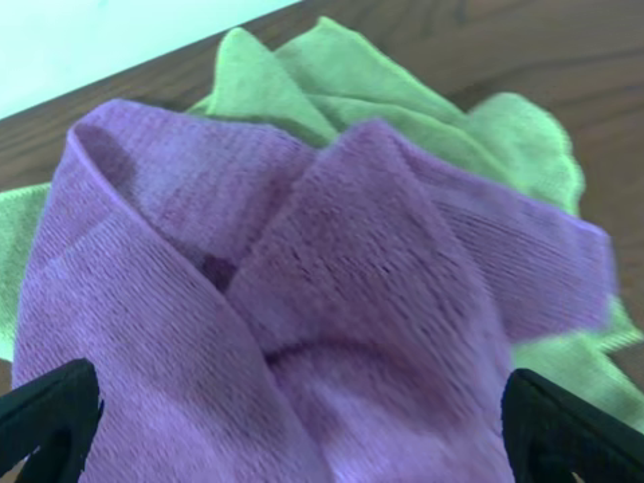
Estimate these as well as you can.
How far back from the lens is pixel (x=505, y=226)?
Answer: 6.0 inches.
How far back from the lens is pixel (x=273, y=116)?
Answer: 7.5 inches.
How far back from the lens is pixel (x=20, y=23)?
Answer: 9.0 inches.
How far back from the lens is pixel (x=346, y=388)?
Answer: 6.0 inches.
